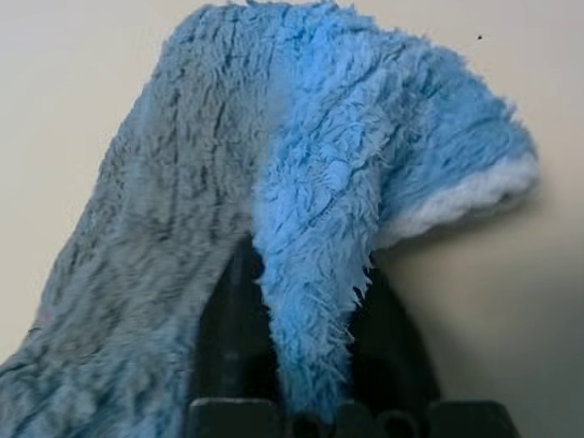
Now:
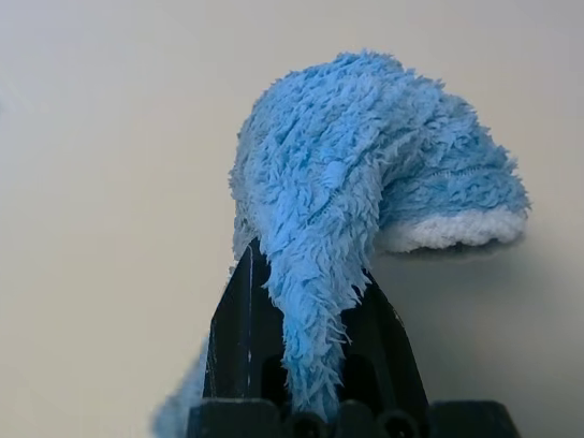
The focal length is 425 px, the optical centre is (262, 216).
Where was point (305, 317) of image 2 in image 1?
moved
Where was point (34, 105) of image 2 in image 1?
out of view
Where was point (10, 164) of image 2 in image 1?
out of view
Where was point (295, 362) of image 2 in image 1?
moved
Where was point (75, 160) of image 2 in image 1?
out of view
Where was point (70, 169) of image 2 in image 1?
out of view
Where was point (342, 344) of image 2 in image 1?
on the gripper
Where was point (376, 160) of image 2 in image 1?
moved
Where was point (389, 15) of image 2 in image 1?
out of view
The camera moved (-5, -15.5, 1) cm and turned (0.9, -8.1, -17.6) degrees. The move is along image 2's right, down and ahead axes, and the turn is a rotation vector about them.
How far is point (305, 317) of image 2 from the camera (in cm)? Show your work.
Match in image 1: it moved, so can't triangulate
Estimated depth ≈ 8.1 cm
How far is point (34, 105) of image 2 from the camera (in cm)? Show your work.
Match in image 1: out of view, so can't triangulate
Estimated depth ≈ 29.9 cm
